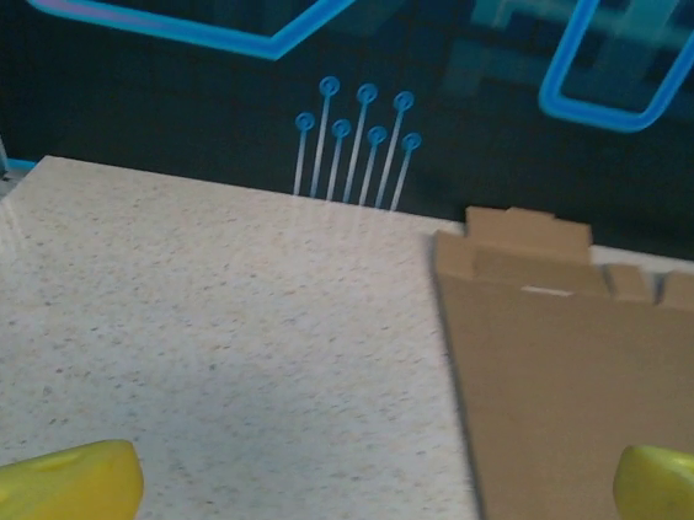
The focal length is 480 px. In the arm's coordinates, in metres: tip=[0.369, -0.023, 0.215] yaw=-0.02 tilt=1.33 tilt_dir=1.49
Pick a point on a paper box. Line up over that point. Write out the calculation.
Paper box: at (591, 418)
Spot straight below the gripper: below the image
Offset right in the image ≈ 0.223 m
Offset up in the image ≈ 0.180 m
Image right, in the arm's axes = (cos(yaw), sin(yaw)) = (cos(-0.02), sin(-0.02)) = (1.000, -0.020)
Image up, in the arm's axes = (-sin(yaw), cos(yaw)) = (0.020, 1.000)
Move = offset right × image right + offset up × image up = 0.223 × (1.000, -0.020) + 0.180 × (0.020, 1.000) = (0.227, 0.176) m
Goal = tip + move = (0.369, -0.023) + (0.227, 0.176) = (0.596, 0.153) m
Length of the move = √(0.227² + 0.176²) = 0.287 m
Lined up before moving (within 0.02 m)? 0.287 ≥ 0.02, so no
